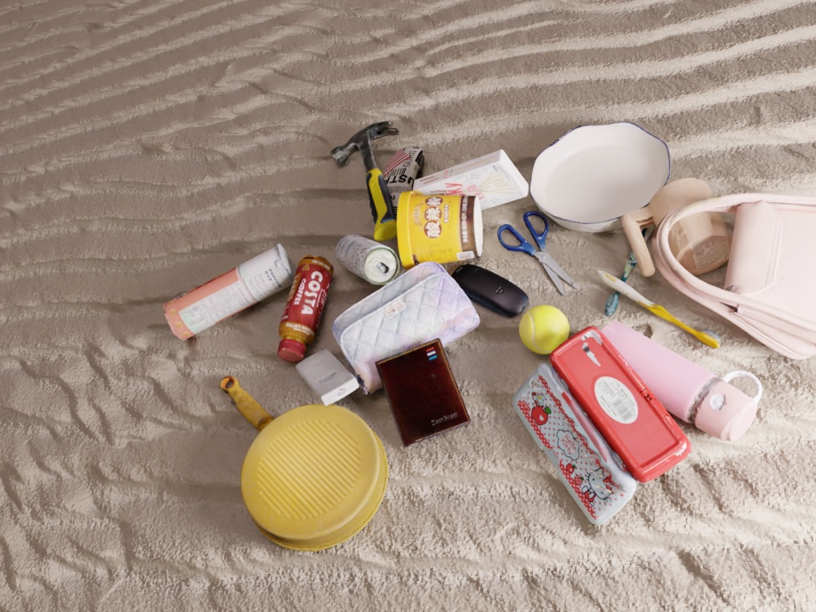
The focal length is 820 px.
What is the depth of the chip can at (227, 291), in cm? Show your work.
Opposite edges: (168, 325), (290, 262)
Physical span across the line of sight: about 22.2 cm
Span in the image = sqrt((290 - 168)^2 + (325 - 262)^2) = 137 px
Depth = focal length * physical span / span in the image = 820 * 22.2 / 137 = 132.9 cm
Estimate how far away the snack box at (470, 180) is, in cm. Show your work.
Opposite edges: (416, 191), (510, 158)
Physical span across the line of sight: about 15.1 cm
Span in the image = sqrt((510 - 416)^2 + (191 - 158)^2) = 100 px
Depth = focal length * physical span / span in the image = 820 * 15.1 / 100 = 123.8 cm
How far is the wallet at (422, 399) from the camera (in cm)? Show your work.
Opposite edges: (406, 350), (437, 434)
Physical span across the line of sight: about 11.8 cm
Span in the image = sqrt((437 - 406)^2 + (434 - 350)^2) = 90 px
Depth = focal length * physical span / span in the image = 820 * 11.8 / 90 = 107.5 cm
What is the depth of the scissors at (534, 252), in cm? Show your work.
Opposite edges: (524, 214), (565, 294)
Physical span across the line of sight: about 13.2 cm
Span in the image = sqrt((565 - 524)^2 + (294 - 214)^2) = 90 px
Depth = focal length * physical span / span in the image = 820 * 13.2 / 90 = 120.3 cm
